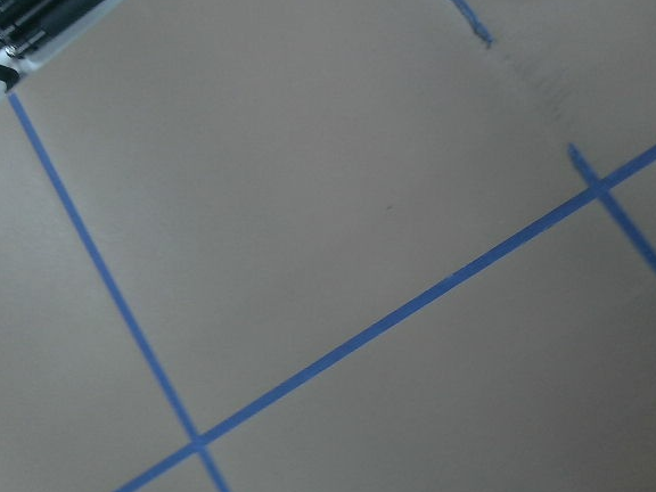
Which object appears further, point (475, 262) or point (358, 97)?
point (358, 97)

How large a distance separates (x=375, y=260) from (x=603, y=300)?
7.05 inches

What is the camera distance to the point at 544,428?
0.40m

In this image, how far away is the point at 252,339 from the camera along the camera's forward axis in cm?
46.6

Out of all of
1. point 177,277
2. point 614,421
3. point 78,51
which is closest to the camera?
point 614,421

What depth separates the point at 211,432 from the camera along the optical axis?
46.9 centimetres

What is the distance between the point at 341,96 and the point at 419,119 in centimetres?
7.2

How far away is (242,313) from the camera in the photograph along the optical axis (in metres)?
0.47

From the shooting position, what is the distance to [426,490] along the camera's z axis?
421mm

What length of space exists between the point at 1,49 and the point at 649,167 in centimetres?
69.9

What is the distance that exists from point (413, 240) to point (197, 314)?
0.672ft

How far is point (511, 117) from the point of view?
42.6 centimetres

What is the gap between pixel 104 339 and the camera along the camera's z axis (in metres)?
0.50

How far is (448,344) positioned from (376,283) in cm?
7.7

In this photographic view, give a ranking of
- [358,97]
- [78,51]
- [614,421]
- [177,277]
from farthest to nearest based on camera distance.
[78,51] → [177,277] → [358,97] → [614,421]

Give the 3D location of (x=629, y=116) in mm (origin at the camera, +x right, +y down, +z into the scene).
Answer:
(233, -100, 405)

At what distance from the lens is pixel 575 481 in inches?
15.54

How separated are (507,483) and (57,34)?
657 mm

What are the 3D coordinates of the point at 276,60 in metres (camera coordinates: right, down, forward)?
(-0.046, -0.166, 0.480)

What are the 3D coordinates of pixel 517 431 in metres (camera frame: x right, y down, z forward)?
(0.148, 0.145, 0.407)

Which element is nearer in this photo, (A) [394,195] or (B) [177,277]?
(A) [394,195]

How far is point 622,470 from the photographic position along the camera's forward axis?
0.39 metres

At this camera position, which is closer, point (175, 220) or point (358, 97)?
point (358, 97)
